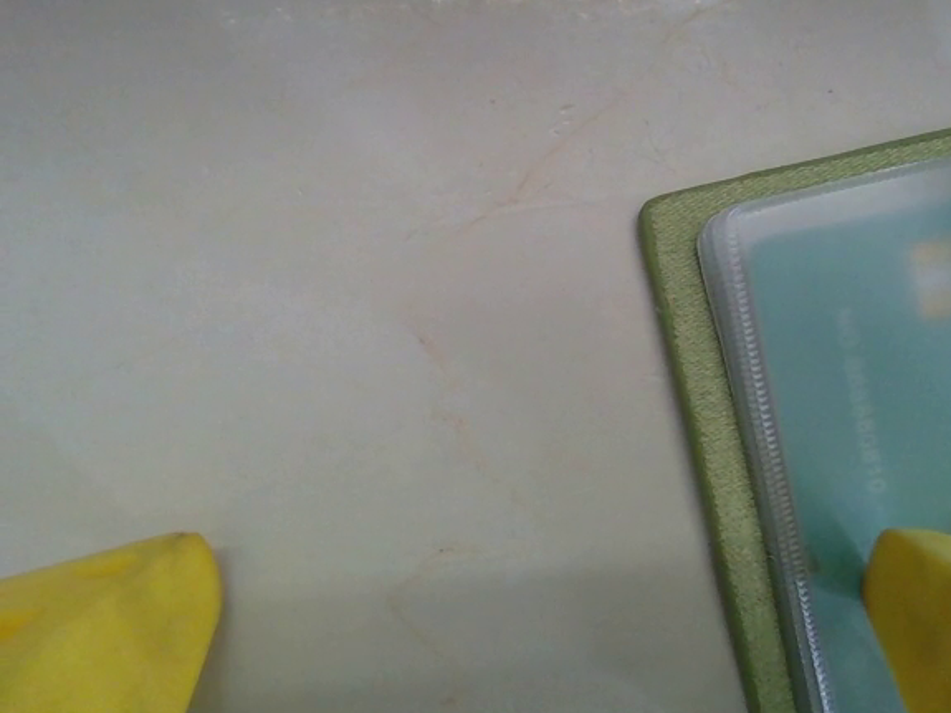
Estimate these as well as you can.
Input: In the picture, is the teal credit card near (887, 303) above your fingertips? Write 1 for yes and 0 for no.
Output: 1
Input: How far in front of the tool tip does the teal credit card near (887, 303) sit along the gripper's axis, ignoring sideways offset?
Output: about 2.1 centimeters
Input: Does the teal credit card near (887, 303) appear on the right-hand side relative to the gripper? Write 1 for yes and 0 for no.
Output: 1
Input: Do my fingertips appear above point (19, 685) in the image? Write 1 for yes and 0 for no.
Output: 1
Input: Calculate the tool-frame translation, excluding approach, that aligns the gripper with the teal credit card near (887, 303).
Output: right by 5.2 centimeters, up by 3.2 centimeters
